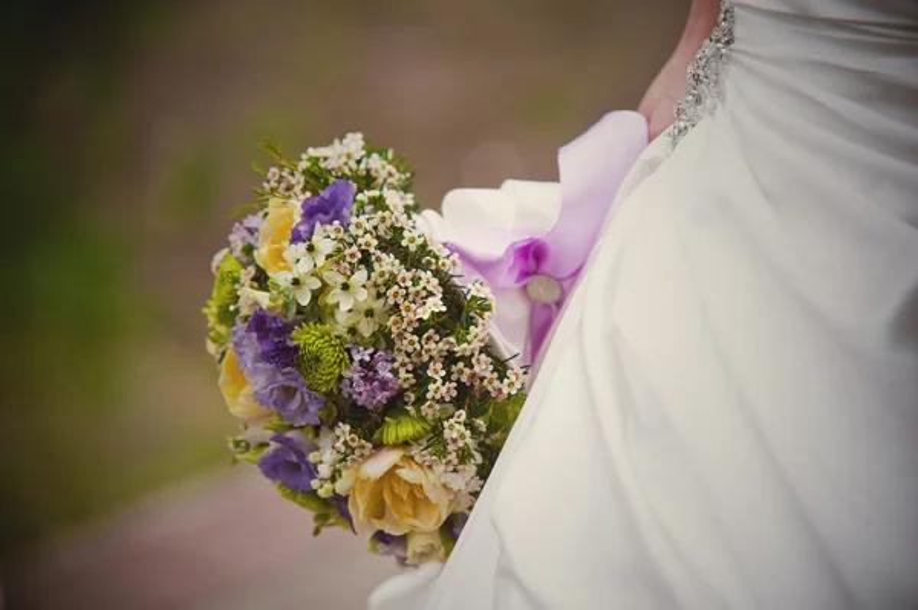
Prompt: What's the depth of the purple ribbon at (574, 220) in this frame?
Options: 16 in | 25 in
Response: 25 in

Prompt: Distance of the purple flower at (274, 381) from the lens?
Options: 24 in | 13 in
Response: 24 in

Prompt: The bridal bouquet at (358, 353) or pixel (869, 447), which one's closer?
Options: the bridal bouquet at (358, 353) | pixel (869, 447)
Response: pixel (869, 447)

Prompt: Compare the yellow rose at (395, 496) with pixel (863, 474): which one is closer to the camera?
Options: pixel (863, 474) | the yellow rose at (395, 496)
Response: pixel (863, 474)

Prompt: So how far away from us is pixel (862, 171) in this picture?
Options: 9 in | 2 in | 20 in | 4 in
Response: 20 in

Prompt: what depth is pixel (673, 84) at
Options: 47 in | 26 in
Response: 26 in

